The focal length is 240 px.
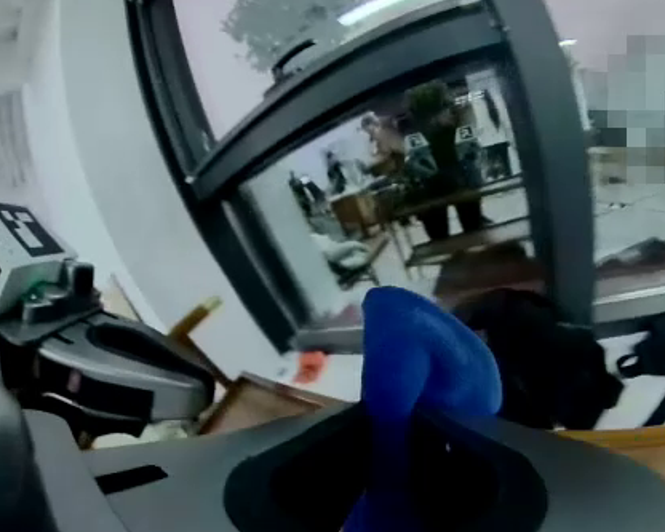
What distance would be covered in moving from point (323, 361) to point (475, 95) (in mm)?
841

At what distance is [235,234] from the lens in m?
0.856

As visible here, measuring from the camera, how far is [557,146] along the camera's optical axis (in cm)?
23.7

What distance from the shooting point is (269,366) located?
86.3 centimetres

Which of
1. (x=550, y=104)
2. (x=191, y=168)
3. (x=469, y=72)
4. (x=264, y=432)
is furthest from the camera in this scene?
(x=191, y=168)

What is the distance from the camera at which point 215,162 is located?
2.149 ft

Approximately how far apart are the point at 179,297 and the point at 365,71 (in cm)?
73.3

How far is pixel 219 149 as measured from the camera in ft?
2.002

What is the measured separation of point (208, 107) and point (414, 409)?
0.861 metres

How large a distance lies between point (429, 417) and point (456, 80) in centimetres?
53.6

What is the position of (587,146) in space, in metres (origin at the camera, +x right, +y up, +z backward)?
(0.350, 0.188, -0.208)

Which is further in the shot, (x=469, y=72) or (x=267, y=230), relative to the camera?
(x=267, y=230)

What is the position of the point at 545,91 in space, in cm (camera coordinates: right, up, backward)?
(27.9, 25.9, -21.5)

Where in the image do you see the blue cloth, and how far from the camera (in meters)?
(419, 350), 0.087 meters

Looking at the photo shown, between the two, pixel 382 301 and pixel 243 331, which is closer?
pixel 382 301

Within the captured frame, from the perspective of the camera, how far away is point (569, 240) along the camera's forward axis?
27.4 cm

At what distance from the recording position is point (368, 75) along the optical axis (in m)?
0.372

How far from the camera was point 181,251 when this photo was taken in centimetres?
71.6
